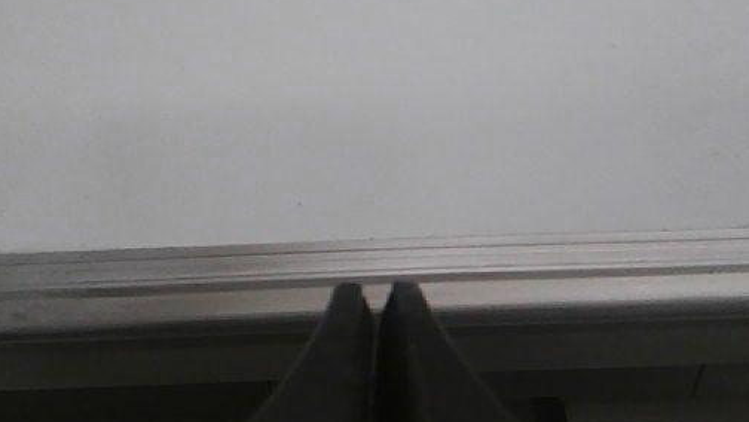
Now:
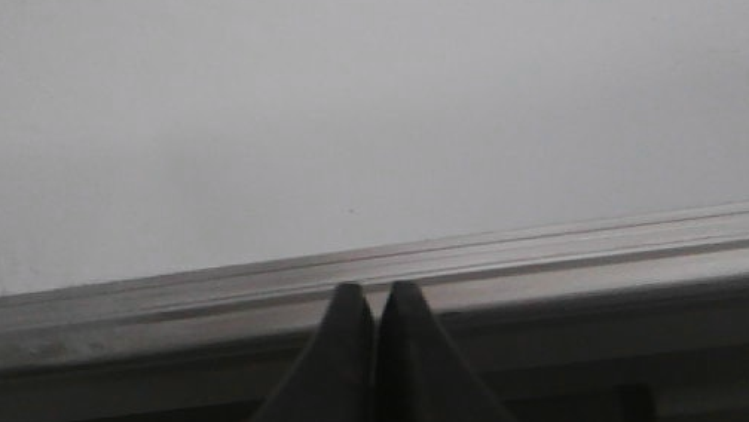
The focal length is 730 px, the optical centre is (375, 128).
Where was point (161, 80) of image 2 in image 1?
[116, 51]
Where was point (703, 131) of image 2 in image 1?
[649, 158]
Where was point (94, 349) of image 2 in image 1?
[16, 320]
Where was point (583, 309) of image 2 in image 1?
[517, 321]
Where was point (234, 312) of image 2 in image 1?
[167, 295]
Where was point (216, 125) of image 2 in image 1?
[169, 102]
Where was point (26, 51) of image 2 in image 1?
out of view
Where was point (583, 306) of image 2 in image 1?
[518, 318]
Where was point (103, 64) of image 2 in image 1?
[56, 27]
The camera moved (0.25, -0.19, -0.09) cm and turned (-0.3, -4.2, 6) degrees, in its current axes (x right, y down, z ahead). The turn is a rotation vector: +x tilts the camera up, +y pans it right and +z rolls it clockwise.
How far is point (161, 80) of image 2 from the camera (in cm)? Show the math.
Same point in image 1: (116, 51)
Lens distortion: small
Without the rotation = (116, 51) rotated by (0.3, 4.2, -6) degrees = (168, 73)
Disparity in x = 168 - 161 = 7 px, too small to triangulate
Depth by eye: about 20.3 cm
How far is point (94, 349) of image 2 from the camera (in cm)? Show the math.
Same point in image 1: (16, 320)
Lens distortion: small
Without the rotation = (16, 320) rotated by (0.3, 4.2, -6) degrees = (101, 343)
Disparity in x = 101 - 94 = 7 px, too small to triangulate
Depth by eye: about 18.7 cm
